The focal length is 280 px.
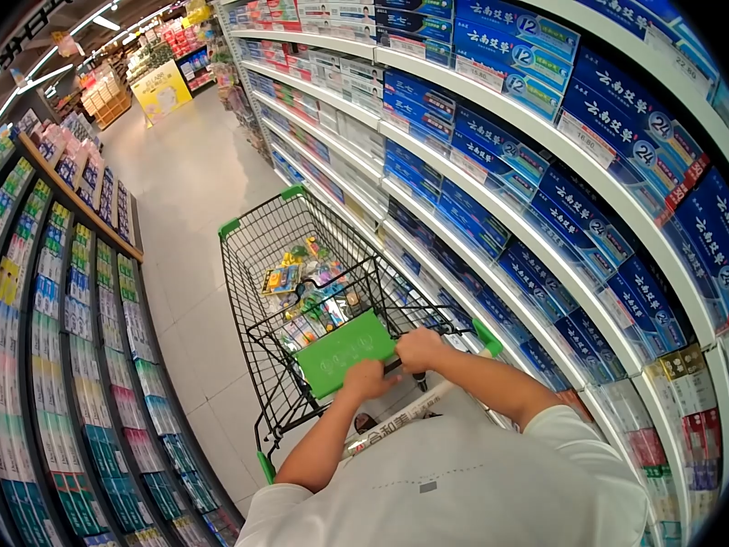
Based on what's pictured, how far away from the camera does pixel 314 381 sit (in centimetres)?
71.1

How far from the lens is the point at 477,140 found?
0.51m

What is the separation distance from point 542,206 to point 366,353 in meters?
0.57

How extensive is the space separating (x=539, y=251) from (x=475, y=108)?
32.7 centimetres

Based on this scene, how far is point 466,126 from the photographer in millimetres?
507

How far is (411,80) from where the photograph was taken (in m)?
0.53

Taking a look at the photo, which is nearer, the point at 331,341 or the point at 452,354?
the point at 452,354

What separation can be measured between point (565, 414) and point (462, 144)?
0.54 metres

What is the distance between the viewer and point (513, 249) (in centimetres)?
61.3

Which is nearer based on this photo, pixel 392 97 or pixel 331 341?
pixel 392 97

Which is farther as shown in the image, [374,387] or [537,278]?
[537,278]

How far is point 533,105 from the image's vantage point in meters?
0.34

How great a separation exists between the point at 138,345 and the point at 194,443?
2.287 feet

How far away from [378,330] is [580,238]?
22.33 inches

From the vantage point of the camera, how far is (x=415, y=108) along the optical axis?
58.6 cm

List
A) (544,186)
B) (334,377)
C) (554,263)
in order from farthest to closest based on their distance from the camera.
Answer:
(334,377) > (554,263) > (544,186)

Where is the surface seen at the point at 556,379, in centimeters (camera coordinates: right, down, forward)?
(62.0, 32.7, 68.8)

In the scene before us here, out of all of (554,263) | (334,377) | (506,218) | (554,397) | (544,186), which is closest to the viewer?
(554,397)

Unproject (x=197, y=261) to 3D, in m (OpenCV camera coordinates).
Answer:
(-1.266, -0.100, 1.854)

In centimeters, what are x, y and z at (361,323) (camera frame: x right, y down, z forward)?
(-0.9, 14.1, 77.6)

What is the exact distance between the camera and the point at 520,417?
1.016 ft

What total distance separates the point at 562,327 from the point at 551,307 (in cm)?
6.7

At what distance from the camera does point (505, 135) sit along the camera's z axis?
0.44 metres
